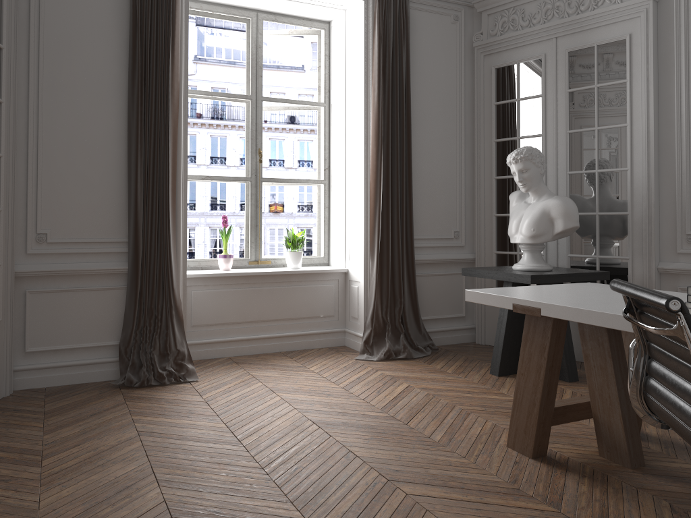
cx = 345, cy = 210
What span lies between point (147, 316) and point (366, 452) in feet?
6.68

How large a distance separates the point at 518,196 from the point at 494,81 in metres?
1.30

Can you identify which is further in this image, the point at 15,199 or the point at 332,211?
the point at 332,211

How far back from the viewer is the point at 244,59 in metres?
8.28

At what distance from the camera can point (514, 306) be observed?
2.77 meters

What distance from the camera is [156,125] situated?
425 cm

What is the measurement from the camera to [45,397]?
373cm

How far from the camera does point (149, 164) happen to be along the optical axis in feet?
13.9

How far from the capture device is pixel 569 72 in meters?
4.83

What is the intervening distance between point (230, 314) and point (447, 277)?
6.41ft

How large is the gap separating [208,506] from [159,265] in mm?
2197

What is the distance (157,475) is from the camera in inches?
102

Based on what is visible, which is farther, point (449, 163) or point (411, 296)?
point (449, 163)

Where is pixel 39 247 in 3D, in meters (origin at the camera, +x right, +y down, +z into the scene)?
(-2.05, 0.24, 3.99)

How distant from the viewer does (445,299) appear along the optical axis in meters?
5.41

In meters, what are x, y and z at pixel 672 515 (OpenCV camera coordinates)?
(1.22, 1.14, 2.23)

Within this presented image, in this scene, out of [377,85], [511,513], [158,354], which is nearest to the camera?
[511,513]

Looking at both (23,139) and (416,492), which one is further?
(23,139)

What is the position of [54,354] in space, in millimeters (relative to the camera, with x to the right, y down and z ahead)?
(-1956, 969, 4015)

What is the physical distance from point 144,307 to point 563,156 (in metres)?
3.44

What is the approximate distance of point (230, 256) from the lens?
16.4ft

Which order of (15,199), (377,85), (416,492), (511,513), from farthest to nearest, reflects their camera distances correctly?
1. (377,85)
2. (15,199)
3. (416,492)
4. (511,513)

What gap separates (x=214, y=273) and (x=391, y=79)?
7.14 feet
